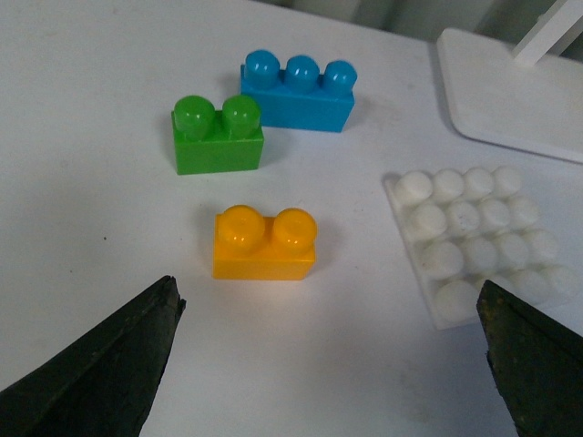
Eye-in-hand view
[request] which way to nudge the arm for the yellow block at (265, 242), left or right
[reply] Going by the photo, left.
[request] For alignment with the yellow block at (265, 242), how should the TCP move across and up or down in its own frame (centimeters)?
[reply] Go 2.4cm to the left and 5.1cm down.
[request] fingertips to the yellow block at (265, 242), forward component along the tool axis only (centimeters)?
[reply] Roughly 10.9cm ahead of the tips.
